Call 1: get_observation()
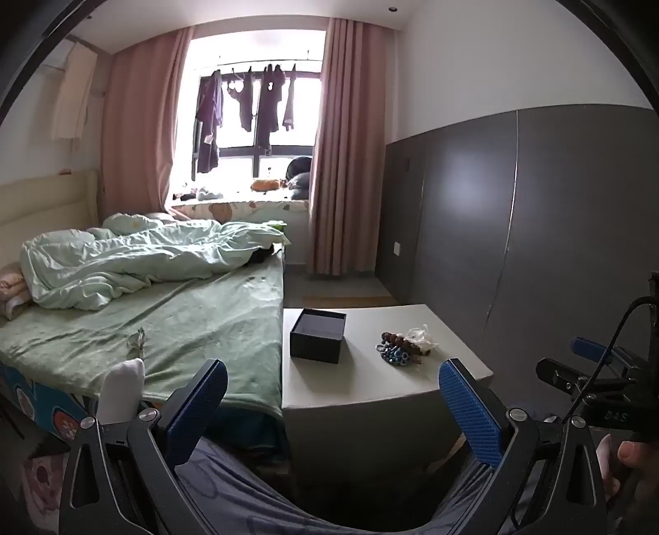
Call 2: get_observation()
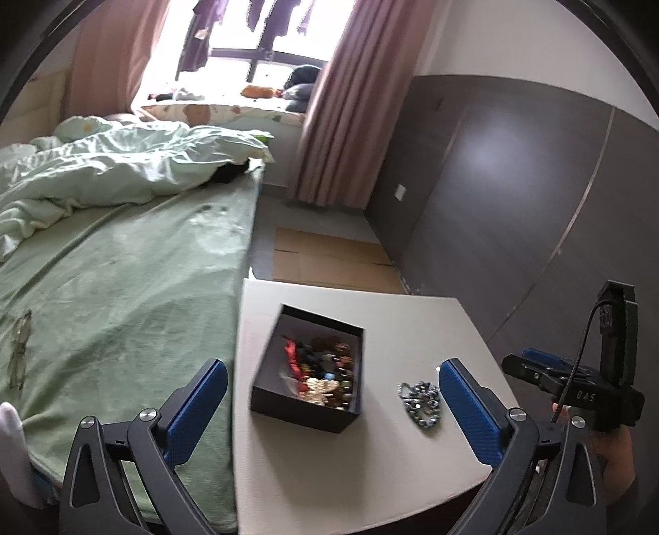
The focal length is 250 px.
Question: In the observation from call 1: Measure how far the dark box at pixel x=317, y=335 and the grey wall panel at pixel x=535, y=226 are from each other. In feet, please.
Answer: approximately 2.5 ft

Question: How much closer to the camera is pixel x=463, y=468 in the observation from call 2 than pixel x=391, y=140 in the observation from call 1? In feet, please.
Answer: 5.2 ft

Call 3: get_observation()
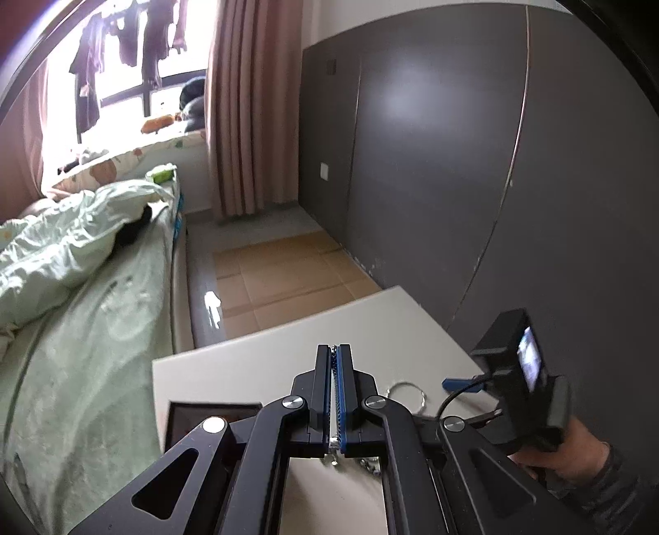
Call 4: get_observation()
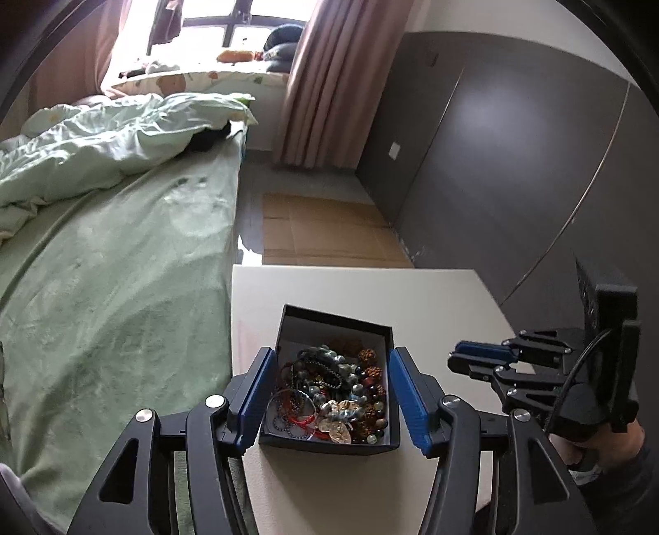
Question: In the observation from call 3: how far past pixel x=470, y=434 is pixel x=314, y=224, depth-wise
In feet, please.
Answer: approximately 5.0 ft

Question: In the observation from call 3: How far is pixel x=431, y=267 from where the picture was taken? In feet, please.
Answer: approximately 2.7 ft

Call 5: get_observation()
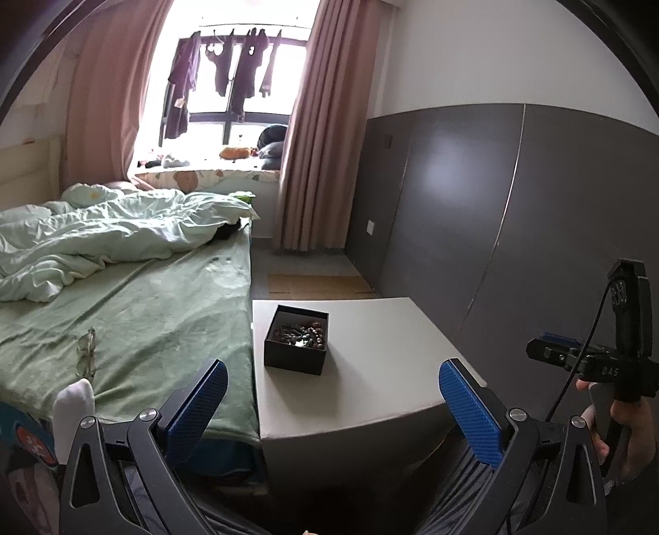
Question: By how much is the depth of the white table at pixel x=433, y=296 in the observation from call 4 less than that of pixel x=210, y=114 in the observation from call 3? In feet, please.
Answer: 2.3 ft

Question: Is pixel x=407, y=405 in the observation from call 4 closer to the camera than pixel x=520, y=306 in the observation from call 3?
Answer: yes

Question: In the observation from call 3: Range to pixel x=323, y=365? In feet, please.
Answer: approximately 0.3 ft

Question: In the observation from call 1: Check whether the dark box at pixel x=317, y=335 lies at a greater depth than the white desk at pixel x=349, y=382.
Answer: yes

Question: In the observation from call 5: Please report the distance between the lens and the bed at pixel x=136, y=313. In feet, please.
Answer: approximately 1.5 ft

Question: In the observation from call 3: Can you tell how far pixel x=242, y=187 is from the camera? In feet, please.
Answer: approximately 4.7 ft

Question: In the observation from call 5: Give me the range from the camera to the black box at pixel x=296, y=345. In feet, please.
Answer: approximately 1.4 ft

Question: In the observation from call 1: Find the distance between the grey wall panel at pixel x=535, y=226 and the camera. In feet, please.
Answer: approximately 2.0 ft

